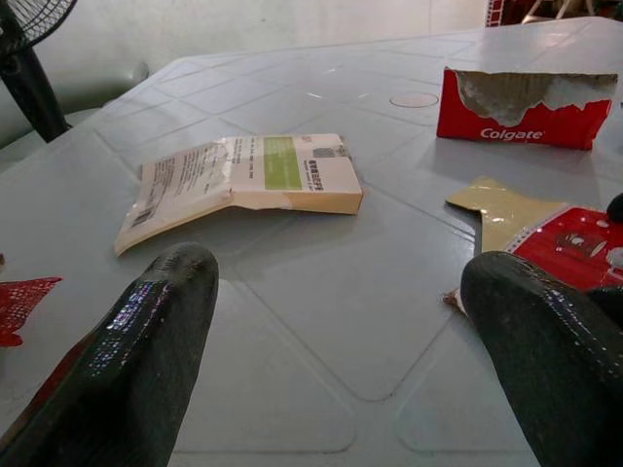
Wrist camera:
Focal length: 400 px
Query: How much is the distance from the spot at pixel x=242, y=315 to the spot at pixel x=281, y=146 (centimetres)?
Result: roughly 14.8 centimetres
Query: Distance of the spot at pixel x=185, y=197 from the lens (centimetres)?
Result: It's about 24.6 centimetres away.
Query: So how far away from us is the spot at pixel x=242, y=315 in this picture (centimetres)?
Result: The depth is 18.0 centimetres.
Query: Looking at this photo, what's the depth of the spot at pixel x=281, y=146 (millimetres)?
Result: I'd estimate 288 millimetres.
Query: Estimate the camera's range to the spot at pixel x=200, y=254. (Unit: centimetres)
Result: The depth is 9.5 centimetres.
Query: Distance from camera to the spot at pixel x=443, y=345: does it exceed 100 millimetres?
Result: Yes
